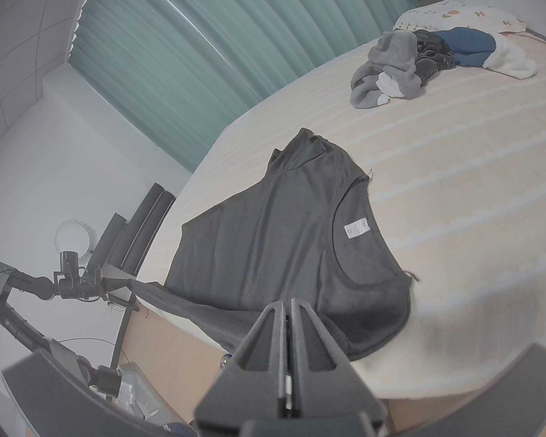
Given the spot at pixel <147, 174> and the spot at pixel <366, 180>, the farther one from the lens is the spot at pixel <147, 174>.
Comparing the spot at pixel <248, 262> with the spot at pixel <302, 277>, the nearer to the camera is the spot at pixel <302, 277>.
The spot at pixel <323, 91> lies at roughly 58.0 cm from the camera.
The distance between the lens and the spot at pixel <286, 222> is 31.7 cm.
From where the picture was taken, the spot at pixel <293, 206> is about 32.8 cm away.
